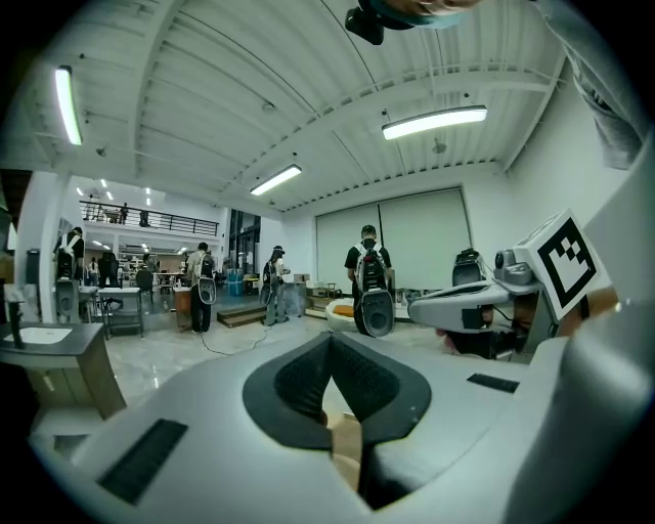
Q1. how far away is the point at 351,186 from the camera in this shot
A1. 340 cm

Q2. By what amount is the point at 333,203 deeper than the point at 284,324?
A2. 82 cm

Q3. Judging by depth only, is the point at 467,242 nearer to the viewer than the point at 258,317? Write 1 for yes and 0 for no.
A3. 1

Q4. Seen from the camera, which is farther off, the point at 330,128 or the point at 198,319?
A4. the point at 198,319

